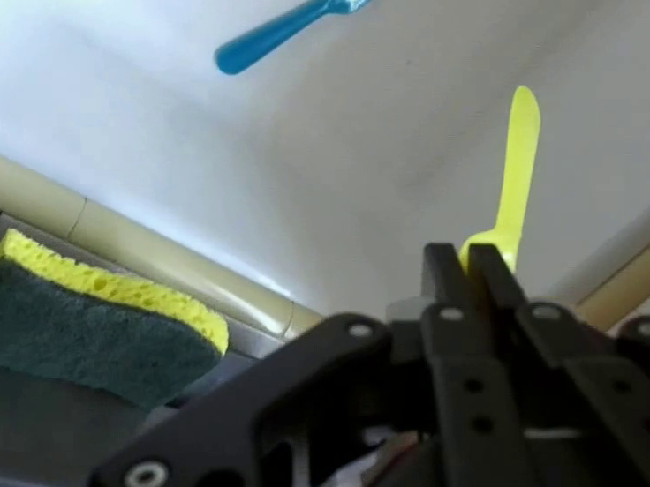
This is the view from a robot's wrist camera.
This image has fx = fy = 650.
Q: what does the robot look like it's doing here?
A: It seems to be picking up or putting down a utensil in a sink.
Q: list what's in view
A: A white sink with a tiled edge, a yellow plastic utensil, part of a blue utensil, a two-tone sponge and the black gripper.
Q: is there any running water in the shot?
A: no, none visible
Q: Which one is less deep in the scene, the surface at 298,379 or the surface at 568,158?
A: The surface at 298,379 is closer to the camera.
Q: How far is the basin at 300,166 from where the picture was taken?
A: The depth is 55.7 cm.
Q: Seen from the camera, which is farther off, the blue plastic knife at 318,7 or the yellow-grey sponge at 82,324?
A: It's the blue plastic knife.
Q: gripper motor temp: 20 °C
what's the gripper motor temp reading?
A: The gripper motor temp reads 20 °C.
